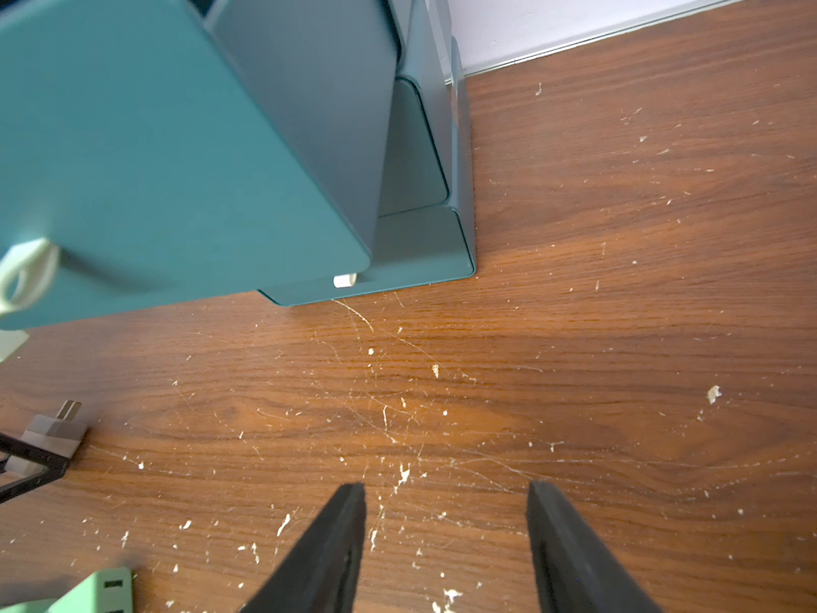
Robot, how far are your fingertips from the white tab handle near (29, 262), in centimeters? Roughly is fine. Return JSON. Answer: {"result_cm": 12}
